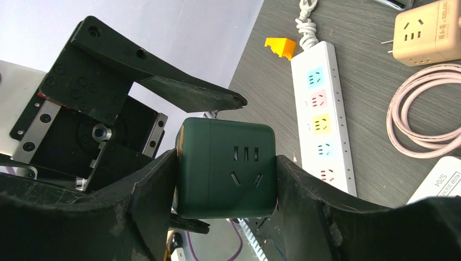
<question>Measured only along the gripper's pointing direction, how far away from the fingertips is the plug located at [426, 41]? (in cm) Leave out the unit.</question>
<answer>16.0</answer>
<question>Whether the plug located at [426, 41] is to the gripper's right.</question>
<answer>yes</answer>
